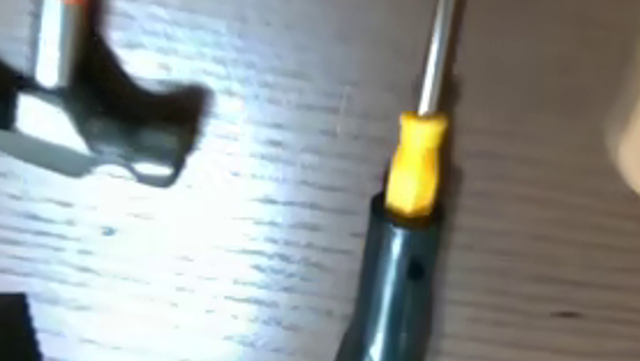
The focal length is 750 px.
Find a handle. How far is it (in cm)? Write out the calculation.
Position in the image: (384, 341)
Edge pixels: (348, 328), (425, 344)
Size in the image = sqrt((425 - 348)^2 + (344 - 328)^2) = 79 px
Real size ≈ 1.9 cm
Depth = focal length * real size / size in the image = 750 * 1.9 / 79 = 18.0 cm
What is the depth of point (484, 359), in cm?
20.0
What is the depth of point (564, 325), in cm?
19.5
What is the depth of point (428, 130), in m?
0.17
